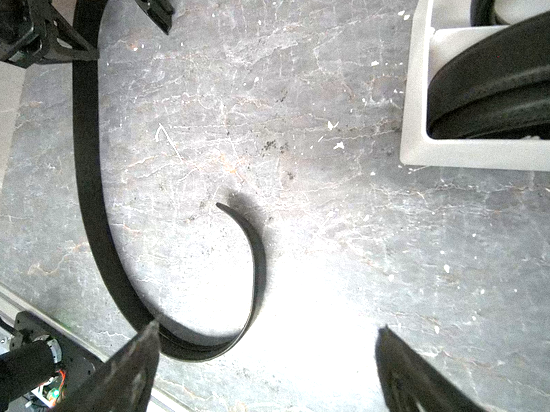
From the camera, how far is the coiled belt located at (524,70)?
approximately 12.6 cm

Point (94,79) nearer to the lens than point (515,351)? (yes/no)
no

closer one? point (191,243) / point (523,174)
point (523,174)

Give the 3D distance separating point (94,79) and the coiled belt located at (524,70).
approximately 51.4 cm

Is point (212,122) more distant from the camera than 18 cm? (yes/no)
yes

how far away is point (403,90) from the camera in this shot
approximately 25.0 cm

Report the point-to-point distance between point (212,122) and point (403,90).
approximately 23.0 cm

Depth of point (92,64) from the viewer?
approximately 37.3 cm

